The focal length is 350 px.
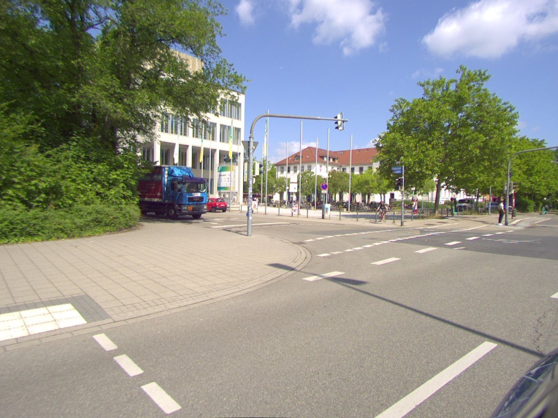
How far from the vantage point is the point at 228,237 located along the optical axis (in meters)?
13.9

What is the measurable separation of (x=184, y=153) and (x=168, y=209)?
41496 millimetres

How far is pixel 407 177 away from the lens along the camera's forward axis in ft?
92.8

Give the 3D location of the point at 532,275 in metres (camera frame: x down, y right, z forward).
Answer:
(1.34, 5.27, 7.64)

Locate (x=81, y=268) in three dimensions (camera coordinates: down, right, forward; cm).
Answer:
(115, -400, 676)

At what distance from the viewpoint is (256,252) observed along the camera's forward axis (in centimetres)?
1007

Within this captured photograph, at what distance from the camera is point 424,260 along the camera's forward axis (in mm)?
9606

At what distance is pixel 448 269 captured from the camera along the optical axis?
27.2 ft

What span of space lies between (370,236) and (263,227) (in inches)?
254

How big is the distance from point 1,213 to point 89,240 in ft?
7.61

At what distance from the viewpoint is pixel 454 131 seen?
29296 millimetres

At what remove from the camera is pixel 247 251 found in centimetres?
1023

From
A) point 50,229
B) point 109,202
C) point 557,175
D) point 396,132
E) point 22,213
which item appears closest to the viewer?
point 22,213

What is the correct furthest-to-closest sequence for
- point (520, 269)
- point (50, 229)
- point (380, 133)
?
point (380, 133) → point (50, 229) → point (520, 269)

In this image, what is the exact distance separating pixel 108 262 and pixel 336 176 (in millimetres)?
49472

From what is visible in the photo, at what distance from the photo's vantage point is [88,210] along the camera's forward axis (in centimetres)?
1191

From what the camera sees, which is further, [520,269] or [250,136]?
[250,136]

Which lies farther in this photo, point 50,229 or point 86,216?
point 86,216

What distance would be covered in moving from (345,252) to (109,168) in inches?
441

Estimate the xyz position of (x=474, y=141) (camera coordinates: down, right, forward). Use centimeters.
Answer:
(-472, 1423, 2627)

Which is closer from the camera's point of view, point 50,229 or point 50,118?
point 50,229

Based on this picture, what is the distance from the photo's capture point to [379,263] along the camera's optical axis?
29.9 ft

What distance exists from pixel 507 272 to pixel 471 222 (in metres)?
22.1
